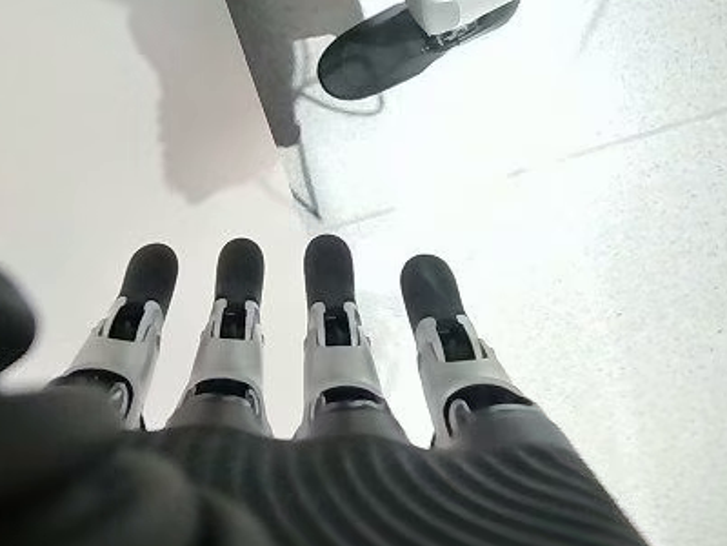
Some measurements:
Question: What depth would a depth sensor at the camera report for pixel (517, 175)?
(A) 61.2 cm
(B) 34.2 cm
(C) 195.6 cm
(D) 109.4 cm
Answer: A

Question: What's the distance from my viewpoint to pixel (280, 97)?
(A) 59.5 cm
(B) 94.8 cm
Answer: A

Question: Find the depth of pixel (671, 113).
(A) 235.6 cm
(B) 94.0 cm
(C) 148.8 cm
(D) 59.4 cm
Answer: D

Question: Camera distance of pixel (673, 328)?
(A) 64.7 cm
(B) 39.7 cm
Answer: A

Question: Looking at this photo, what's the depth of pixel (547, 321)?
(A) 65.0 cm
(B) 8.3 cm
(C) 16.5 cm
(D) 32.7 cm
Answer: A

